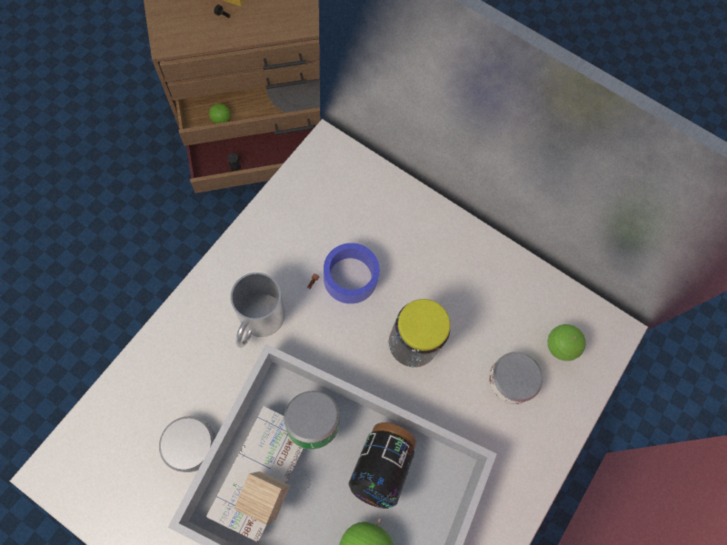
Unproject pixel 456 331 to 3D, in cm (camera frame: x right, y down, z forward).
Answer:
(16.5, 10.4, 109.7)

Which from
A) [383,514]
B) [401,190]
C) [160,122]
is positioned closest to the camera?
[383,514]

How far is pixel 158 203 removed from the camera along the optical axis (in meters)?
2.044

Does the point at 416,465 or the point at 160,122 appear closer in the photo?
the point at 416,465

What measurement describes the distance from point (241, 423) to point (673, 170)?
743 mm

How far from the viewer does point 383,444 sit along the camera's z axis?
0.936 meters

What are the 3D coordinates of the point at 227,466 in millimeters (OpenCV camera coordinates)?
(-218, 311, 996)

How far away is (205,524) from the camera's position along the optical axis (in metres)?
0.965

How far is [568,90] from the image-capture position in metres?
0.793

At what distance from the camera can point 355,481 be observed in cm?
91.1

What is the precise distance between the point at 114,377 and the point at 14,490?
987 millimetres

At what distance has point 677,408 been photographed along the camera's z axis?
191.4 cm

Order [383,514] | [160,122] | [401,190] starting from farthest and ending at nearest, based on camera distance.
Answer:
[160,122] → [401,190] → [383,514]

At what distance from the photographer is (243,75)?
1.823m

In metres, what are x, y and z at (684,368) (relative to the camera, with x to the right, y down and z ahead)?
(1.014, 0.303, 1.959)

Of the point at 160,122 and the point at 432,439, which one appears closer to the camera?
the point at 432,439

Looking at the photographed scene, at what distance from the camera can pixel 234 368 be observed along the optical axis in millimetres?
1052

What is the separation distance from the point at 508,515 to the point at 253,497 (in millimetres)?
412

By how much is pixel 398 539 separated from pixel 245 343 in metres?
0.395

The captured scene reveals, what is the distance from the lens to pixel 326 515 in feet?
3.215

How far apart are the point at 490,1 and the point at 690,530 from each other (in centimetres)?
197.4

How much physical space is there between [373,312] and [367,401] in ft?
0.584
